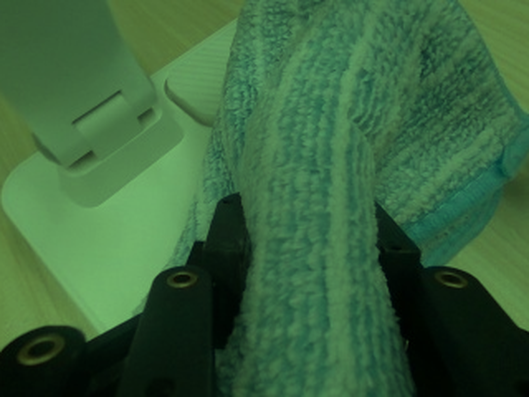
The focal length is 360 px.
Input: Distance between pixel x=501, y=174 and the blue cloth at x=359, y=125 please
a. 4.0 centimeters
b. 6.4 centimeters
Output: b. 6.4 centimeters
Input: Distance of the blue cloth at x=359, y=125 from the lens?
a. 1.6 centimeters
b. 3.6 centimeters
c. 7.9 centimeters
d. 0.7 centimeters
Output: c. 7.9 centimeters
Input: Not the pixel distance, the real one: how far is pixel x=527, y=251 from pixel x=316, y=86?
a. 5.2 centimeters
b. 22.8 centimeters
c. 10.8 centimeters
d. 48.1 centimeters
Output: c. 10.8 centimeters
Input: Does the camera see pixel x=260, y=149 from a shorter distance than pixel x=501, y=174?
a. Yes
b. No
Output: a. Yes
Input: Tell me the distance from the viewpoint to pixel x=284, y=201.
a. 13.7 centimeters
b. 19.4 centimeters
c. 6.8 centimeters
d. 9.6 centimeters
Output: c. 6.8 centimeters
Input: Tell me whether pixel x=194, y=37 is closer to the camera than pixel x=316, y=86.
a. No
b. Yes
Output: a. No
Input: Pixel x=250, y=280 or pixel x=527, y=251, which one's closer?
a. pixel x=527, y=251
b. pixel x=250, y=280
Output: b. pixel x=250, y=280
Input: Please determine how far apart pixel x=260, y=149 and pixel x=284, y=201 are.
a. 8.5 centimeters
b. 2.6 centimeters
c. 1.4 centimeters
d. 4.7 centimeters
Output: c. 1.4 centimeters
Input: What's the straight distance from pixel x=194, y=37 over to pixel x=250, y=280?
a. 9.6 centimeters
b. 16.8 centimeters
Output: b. 16.8 centimeters
